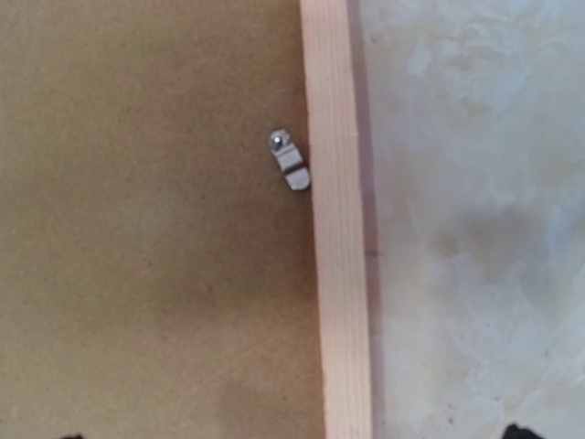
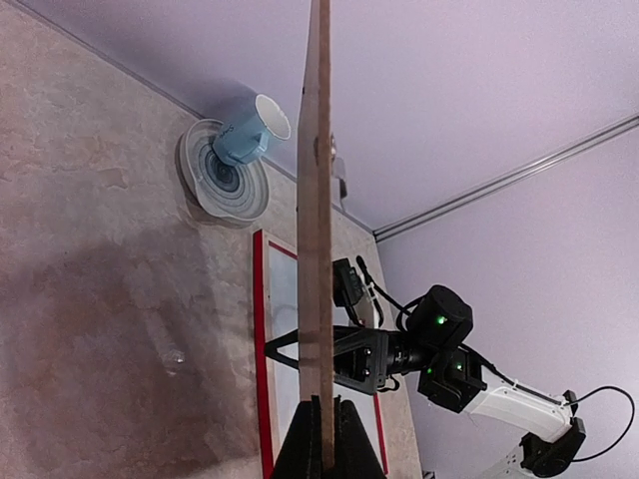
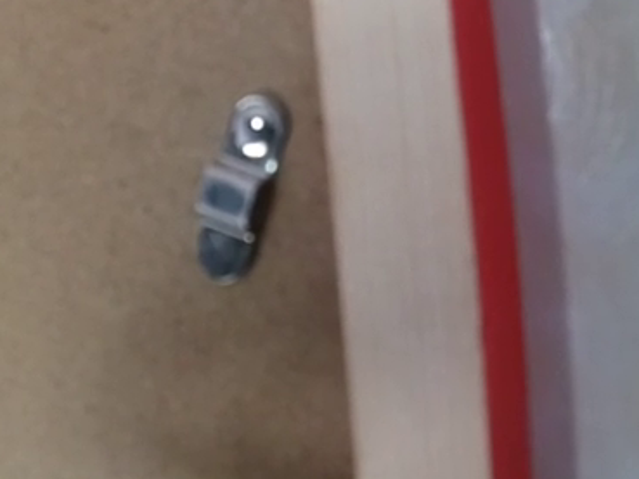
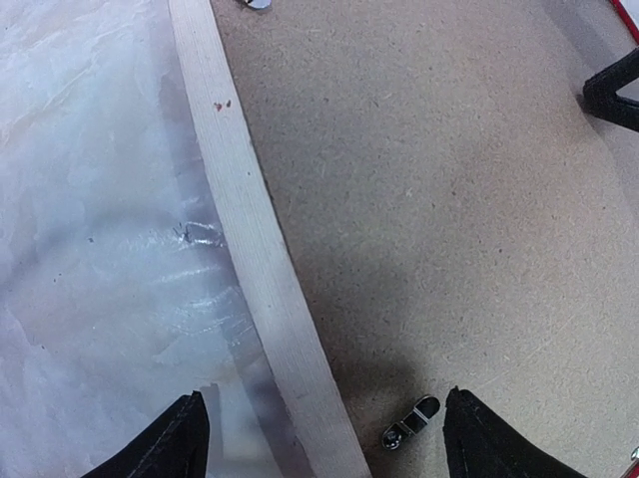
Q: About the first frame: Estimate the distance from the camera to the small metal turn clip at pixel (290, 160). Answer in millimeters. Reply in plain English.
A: The small metal turn clip at pixel (290, 160) sits 156 mm from the camera.
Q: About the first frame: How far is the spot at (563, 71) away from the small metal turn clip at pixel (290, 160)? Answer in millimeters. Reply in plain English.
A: The vector from the spot at (563, 71) to the small metal turn clip at pixel (290, 160) has a length of 116 mm.
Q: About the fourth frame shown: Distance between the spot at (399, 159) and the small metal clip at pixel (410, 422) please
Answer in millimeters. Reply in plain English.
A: The 3D distance between the spot at (399, 159) and the small metal clip at pixel (410, 422) comes to 88 mm.
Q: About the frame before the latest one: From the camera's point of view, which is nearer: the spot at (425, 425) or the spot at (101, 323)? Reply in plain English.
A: Between the spot at (425, 425) and the spot at (101, 323), the lens is nearest to the spot at (425, 425).
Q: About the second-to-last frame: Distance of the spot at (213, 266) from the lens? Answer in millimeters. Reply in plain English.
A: The depth at the spot at (213, 266) is 106 mm.
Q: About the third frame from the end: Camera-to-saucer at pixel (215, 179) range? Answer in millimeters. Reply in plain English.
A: The estimated depth of the saucer at pixel (215, 179) from the camera is 520 mm.
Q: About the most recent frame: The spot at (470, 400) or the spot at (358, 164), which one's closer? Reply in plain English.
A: Of the spot at (358, 164) and the spot at (470, 400), the one in front from the camera's view is the spot at (470, 400).
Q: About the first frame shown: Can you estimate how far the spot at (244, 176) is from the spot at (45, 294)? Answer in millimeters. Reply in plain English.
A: The estimated distance from the spot at (244, 176) to the spot at (45, 294) is 87 mm.
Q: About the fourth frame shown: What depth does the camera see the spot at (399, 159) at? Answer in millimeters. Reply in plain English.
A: The spot at (399, 159) is at a depth of 115 mm.
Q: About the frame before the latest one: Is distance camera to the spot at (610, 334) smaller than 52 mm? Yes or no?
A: No
